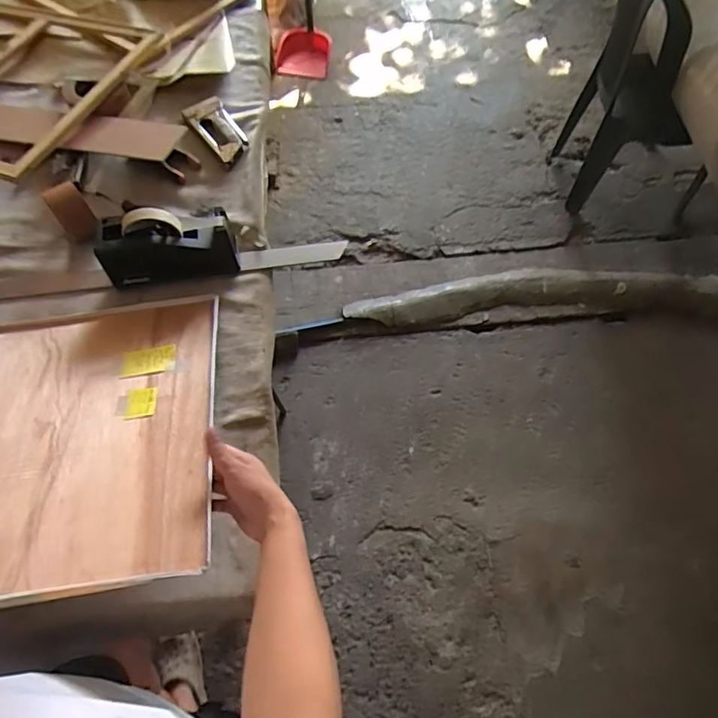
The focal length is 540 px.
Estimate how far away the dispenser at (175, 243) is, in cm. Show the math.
Edge pixels: (94, 252), (234, 236)
Real span ≈ 21.9 cm
Span in the image = √((234 - 94)² + (252 - 236)²) = 141 px
Depth = focal length · real span / span in the image = 540 · 21.9 / 141 = 83.9 cm
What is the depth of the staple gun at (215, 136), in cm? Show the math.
Edge pixels: (187, 107), (237, 161)
Real span ≈ 14.1 cm
Span in the image = √((237 - 187)² + (161 - 107)²) = 74 px
Depth = focal length · real span / span in the image = 540 · 14.1 / 74 = 102.9 cm
